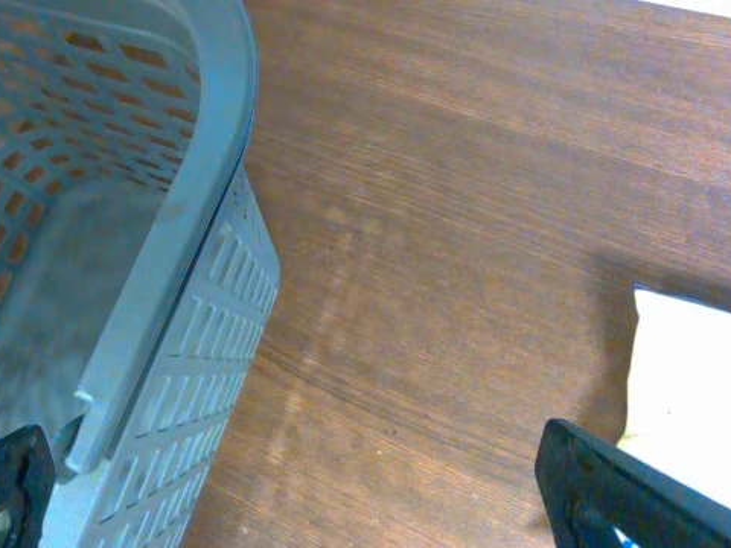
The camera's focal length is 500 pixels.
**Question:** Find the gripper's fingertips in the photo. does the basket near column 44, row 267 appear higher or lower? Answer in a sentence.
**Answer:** In the photo, the basket near column 44, row 267 appears higher than the gripper's fingertips.

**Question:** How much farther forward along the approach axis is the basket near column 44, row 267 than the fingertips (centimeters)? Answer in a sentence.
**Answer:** In the gripper's forward direction, the gap from the tips to the basket near column 44, row 267 measures 32.7 centimeters.

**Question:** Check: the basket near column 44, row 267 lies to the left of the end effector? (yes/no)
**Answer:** Yes

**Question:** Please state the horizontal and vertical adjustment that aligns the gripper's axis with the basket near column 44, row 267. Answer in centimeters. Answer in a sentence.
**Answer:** The sideways and vertical offset from the gripper's axis to the basket near column 44, row 267 is 22.7 centimeters left and 11.5 centimeters down.

